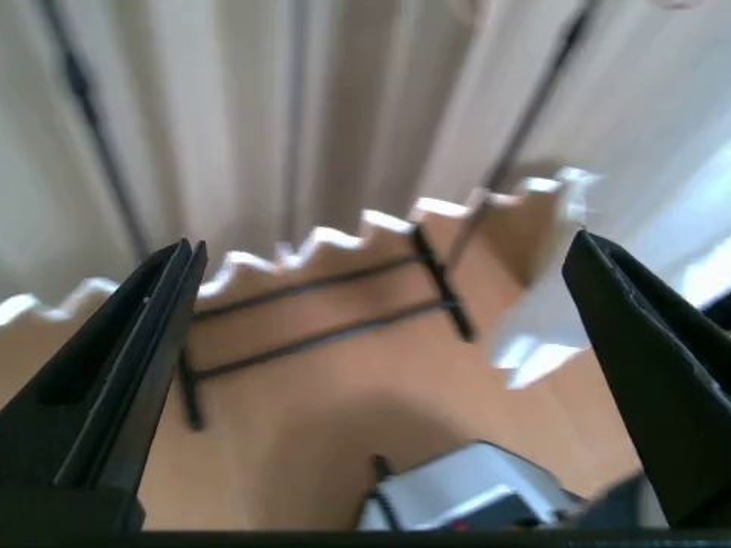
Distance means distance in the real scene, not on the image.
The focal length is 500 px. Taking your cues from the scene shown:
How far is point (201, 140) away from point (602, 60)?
3.187 ft

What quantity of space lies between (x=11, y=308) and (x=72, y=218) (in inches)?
16.04

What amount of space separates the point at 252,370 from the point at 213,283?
10.89 inches

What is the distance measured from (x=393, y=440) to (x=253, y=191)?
69.2cm

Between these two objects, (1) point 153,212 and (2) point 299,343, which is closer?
(1) point 153,212

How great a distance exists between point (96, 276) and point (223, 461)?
1.863 feet

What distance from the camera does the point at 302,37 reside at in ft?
2.72

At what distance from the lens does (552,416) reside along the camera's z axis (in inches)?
52.24

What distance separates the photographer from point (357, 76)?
3.289 ft

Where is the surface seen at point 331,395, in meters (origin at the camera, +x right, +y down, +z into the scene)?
(-0.089, 0.306, 1.263)

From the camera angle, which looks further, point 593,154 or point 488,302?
point 593,154

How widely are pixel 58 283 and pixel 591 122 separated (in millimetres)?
1520

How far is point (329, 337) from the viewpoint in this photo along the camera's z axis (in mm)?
1334

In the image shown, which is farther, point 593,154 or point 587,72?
point 593,154

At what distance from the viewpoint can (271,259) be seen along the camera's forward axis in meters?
1.39

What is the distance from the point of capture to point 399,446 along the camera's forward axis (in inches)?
48.25

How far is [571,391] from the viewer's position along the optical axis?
4.498ft

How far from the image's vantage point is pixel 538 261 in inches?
59.06

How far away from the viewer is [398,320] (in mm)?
1394

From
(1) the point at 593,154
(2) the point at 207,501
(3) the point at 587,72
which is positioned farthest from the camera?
(1) the point at 593,154

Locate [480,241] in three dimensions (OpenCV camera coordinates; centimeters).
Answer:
(35.9, -10.4, 159.1)

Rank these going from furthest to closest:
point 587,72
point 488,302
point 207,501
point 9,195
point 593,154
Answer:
point 593,154, point 488,302, point 587,72, point 207,501, point 9,195

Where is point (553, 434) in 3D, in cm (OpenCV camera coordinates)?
(48.3, 41.5, 130.2)
